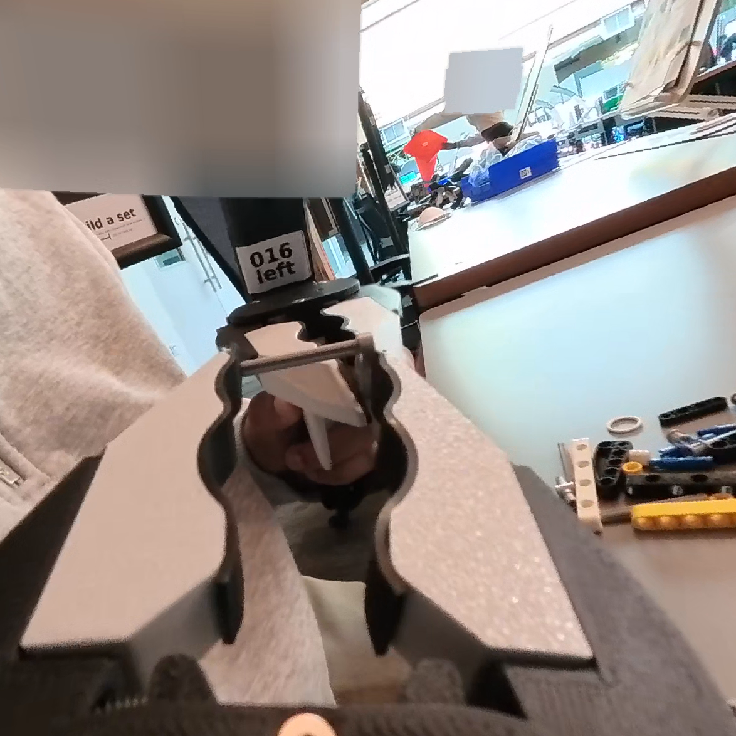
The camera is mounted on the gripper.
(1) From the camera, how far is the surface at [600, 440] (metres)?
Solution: approx. 0.288 m
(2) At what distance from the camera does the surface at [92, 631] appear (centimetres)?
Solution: approx. 5.8 cm
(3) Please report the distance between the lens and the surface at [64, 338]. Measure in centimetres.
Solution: approx. 22.4 cm
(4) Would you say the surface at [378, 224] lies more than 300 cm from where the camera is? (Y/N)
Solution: N
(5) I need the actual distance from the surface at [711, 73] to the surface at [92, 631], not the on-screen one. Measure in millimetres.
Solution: approx. 4790 mm
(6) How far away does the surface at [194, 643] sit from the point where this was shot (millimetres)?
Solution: approx. 65 mm
